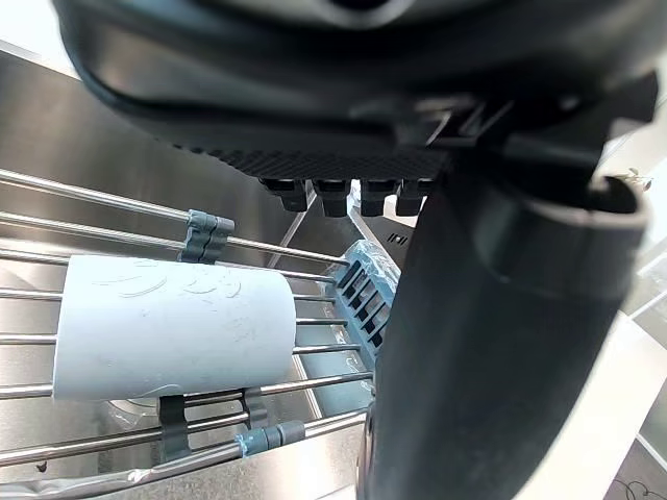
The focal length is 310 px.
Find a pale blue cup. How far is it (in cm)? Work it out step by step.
Position in the image: (171, 328)
Opposite edges: (173, 394), (177, 262)
Size in the image = √((177 - 173)² + (394 - 262)²) = 132 px
Physical size ≈ 7.7 cm
Distance from the camera = focal length · physical size / size in the image = 310 · 7.7 / 132 = 18.1 cm
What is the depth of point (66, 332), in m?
0.149
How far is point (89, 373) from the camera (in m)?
0.153
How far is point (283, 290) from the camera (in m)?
0.216
